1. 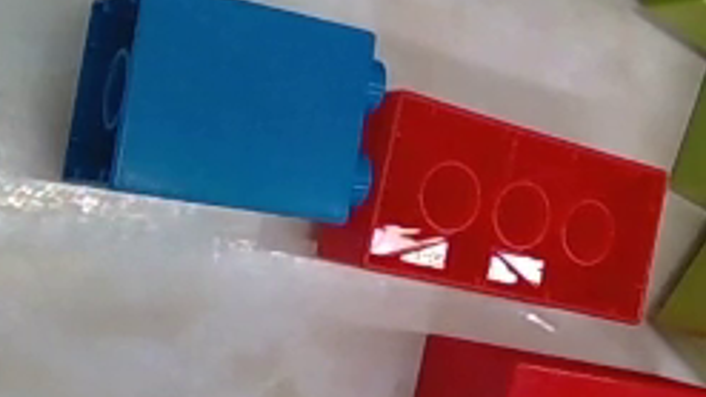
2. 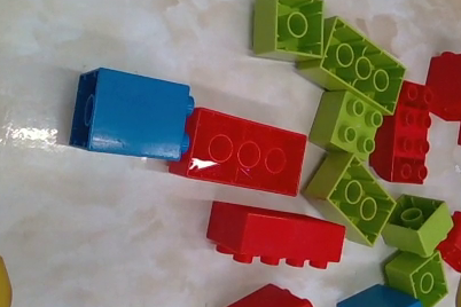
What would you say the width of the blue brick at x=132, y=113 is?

3.2 centimeters

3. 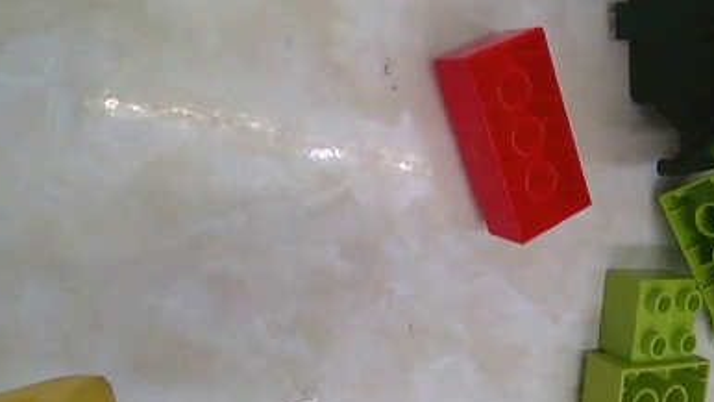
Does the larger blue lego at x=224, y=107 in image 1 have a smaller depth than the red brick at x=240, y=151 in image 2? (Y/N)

Y

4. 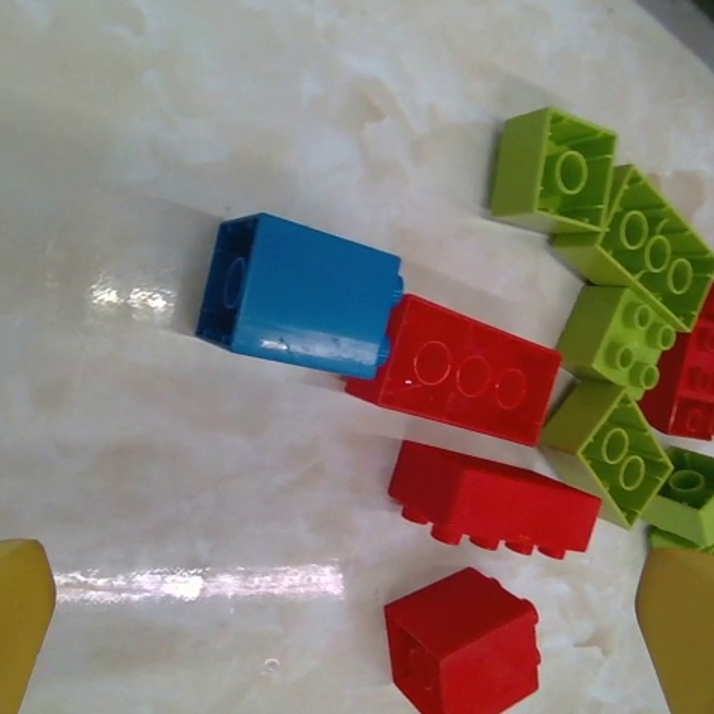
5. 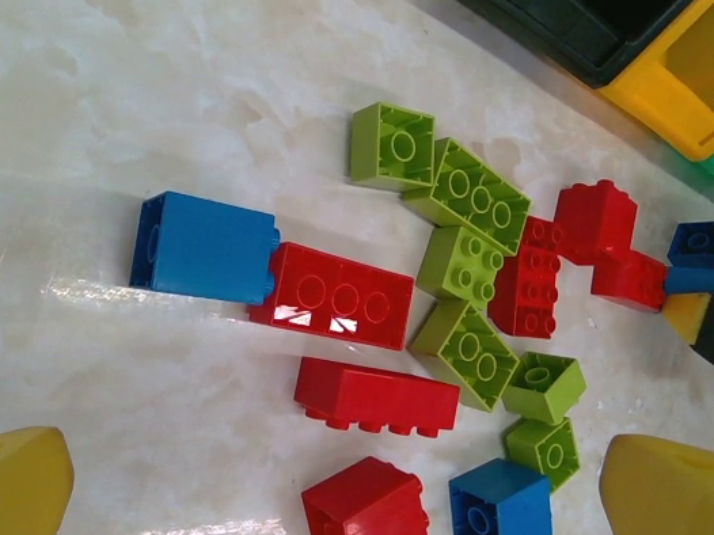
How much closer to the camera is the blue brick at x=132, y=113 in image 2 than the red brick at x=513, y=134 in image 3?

5.9 centimeters

